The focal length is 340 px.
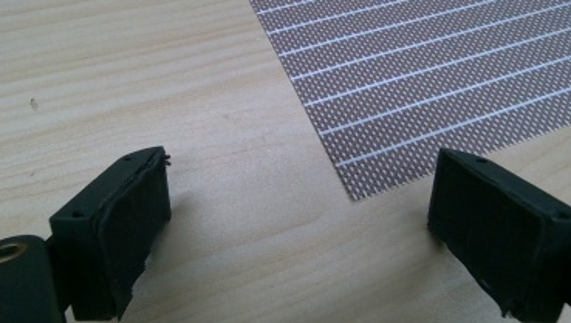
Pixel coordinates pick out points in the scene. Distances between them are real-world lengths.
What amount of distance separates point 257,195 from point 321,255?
0.03 meters

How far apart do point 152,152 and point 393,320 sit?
7.7cm

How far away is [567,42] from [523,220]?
4.73 inches

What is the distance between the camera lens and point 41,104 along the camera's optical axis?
0.12m

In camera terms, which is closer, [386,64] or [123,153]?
[123,153]

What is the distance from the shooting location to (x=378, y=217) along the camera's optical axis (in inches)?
4.06

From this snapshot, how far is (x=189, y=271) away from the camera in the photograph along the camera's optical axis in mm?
94

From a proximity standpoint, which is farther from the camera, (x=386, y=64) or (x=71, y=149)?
(x=386, y=64)

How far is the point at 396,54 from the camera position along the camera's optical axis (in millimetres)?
133

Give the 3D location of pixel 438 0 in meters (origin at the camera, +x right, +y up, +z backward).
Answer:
(0.068, 0.072, -0.150)

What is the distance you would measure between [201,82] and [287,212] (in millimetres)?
59

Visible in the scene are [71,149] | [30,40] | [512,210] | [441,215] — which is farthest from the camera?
[30,40]

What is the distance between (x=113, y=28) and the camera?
135 millimetres

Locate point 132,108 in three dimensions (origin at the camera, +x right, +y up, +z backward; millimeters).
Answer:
(-55, 19, -117)

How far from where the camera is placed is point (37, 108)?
11.6 cm

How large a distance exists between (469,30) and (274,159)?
10.2cm

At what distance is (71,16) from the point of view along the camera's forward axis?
0.454 feet

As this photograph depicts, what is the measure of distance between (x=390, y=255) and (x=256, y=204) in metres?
0.04

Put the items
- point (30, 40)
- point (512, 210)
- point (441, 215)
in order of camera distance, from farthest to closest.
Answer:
point (30, 40)
point (441, 215)
point (512, 210)

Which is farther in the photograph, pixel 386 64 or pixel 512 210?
pixel 386 64

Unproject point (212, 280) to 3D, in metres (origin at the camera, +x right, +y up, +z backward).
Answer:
(-0.020, -0.033, -0.093)

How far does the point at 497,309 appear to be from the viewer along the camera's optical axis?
91mm

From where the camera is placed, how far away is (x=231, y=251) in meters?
0.10
